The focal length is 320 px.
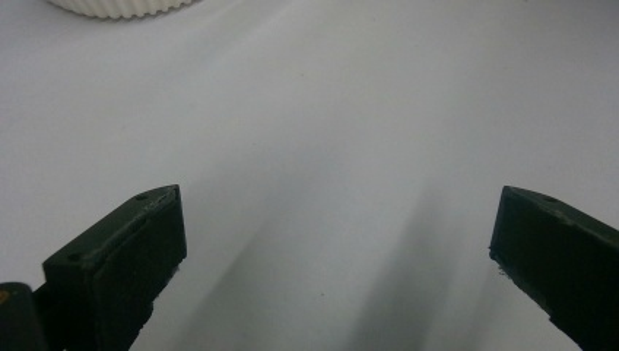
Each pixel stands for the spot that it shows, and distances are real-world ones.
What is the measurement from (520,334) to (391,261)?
51 mm

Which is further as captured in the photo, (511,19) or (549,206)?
(511,19)

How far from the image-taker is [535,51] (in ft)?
0.631

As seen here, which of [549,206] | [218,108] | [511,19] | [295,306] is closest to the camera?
[549,206]

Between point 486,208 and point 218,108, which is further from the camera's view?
point 218,108

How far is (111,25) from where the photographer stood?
0.186m

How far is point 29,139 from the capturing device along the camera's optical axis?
14.4cm

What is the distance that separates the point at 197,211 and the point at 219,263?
0.025m

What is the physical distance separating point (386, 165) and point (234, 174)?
6.9cm

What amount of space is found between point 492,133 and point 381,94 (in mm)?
59

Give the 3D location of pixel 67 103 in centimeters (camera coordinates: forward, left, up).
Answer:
(15.6, 12.0, 3.6)

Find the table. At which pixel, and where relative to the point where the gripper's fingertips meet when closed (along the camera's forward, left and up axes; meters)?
(329, 132), offset (0.041, 0.000, 0.029)

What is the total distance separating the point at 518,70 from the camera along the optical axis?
183mm

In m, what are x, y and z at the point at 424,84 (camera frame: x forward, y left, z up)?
(0.174, -0.063, 0.050)

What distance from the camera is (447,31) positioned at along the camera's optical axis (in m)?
0.198

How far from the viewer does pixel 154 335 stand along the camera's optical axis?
107 millimetres

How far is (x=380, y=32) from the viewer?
0.637 ft

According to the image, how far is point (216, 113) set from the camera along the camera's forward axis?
15.7 centimetres
